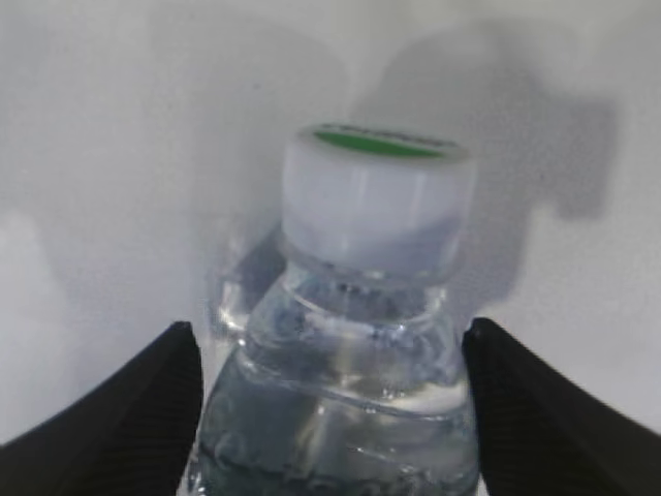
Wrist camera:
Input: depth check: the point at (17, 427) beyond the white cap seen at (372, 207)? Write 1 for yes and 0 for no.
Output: 1
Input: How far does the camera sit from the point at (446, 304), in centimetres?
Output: The depth is 12 centimetres.
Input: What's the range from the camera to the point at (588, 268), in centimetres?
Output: The camera is 12 centimetres from the point at (588, 268).
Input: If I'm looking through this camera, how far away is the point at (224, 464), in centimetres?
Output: Somewhere near 9 centimetres.
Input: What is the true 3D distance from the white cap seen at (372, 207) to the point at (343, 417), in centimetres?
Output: It comes to 4 centimetres.
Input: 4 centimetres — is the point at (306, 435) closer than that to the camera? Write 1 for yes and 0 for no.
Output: 0
